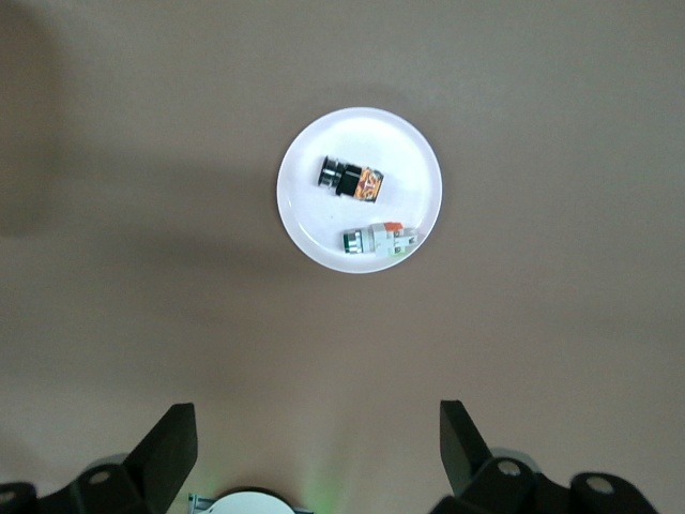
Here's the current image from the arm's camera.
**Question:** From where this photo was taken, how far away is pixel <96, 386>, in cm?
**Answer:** 55.2 cm

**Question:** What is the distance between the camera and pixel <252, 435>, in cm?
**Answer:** 57.9 cm

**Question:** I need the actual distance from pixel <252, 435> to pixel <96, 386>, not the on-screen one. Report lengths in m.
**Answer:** 0.219 m

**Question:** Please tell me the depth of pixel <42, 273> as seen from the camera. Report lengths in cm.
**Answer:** 50.5 cm

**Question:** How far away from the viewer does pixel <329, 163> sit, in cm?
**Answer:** 44.6 cm

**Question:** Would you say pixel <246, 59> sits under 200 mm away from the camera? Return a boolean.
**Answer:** False

